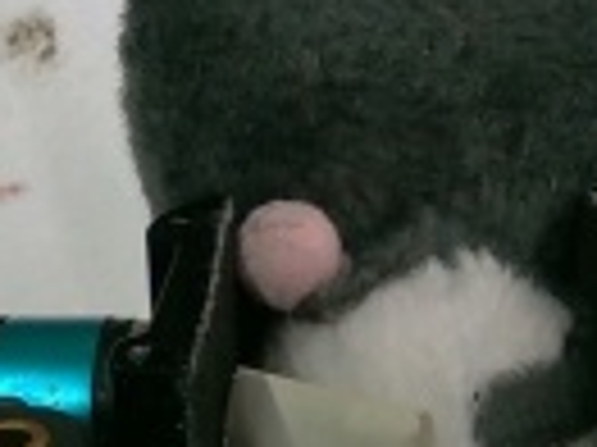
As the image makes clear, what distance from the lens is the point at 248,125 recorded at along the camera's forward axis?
0.10 meters

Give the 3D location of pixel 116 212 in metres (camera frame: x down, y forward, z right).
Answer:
(-0.003, 0.271, -0.050)

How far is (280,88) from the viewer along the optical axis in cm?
9.6

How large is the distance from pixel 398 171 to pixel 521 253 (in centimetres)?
1.5

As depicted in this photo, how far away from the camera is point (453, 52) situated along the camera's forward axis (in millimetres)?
95

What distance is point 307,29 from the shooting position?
96 mm

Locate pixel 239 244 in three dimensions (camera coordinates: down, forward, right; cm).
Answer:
(0.2, 9.7, -0.6)

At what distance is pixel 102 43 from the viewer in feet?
1.00

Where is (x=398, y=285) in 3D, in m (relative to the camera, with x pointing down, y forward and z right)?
(0.006, 0.095, 0.010)

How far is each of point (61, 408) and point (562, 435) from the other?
4.6 centimetres

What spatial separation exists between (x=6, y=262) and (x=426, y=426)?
0.21 m

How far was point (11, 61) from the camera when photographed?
30.6 cm

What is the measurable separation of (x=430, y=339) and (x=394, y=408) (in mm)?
15

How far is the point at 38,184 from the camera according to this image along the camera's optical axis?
280 millimetres

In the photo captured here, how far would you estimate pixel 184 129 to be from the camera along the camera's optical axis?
104mm

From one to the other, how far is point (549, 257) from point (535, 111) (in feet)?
0.05

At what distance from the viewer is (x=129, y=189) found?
0.28 metres
